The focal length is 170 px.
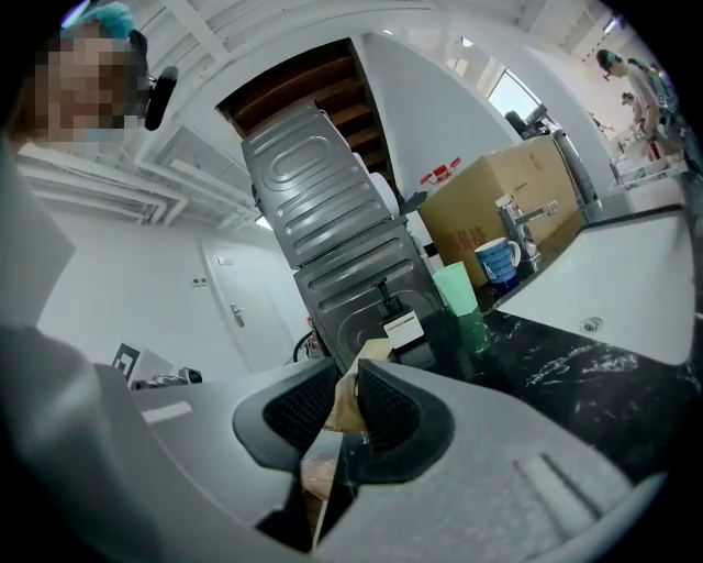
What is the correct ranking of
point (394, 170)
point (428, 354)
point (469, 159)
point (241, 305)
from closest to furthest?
point (428, 354) < point (469, 159) < point (394, 170) < point (241, 305)

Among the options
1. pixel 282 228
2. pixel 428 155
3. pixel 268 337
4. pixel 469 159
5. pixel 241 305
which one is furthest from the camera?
pixel 268 337

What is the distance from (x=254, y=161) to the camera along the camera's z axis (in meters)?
0.66

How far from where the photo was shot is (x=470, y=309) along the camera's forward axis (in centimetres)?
27.2

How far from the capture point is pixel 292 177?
64.1cm

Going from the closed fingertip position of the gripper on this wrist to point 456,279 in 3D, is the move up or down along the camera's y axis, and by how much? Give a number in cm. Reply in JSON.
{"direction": "up", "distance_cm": 5.1}

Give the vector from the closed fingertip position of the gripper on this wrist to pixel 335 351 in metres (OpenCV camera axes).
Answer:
(-0.054, 0.249, 0.549)

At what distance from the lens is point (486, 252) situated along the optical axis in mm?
276

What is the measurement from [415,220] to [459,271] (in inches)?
39.83

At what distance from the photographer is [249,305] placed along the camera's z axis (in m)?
2.19

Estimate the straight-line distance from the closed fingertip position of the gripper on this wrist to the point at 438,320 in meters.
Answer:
0.28

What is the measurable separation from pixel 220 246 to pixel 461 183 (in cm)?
279.8

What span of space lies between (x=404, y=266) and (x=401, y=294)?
0.348 ft

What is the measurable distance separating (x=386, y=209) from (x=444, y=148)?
3.136ft

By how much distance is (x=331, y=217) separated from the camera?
24.90 inches

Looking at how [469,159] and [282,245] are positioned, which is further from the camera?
[469,159]

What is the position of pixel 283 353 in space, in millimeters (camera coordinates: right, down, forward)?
(-1040, 1174, 2371)

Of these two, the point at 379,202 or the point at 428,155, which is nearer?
the point at 379,202

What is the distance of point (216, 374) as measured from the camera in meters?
1.25

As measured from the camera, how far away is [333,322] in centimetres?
65.0

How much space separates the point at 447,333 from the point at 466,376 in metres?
0.11

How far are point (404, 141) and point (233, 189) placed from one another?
202.9 centimetres

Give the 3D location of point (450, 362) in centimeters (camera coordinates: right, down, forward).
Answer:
(13.5, 11.2, 18.8)

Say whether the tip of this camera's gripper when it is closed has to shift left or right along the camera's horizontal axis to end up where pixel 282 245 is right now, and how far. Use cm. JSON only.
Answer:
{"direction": "left", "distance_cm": 27.7}

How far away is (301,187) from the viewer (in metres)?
0.64

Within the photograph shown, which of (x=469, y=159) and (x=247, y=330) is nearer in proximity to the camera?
(x=469, y=159)

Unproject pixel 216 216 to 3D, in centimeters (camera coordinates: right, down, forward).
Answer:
(-198.9, -93.7, 199.2)
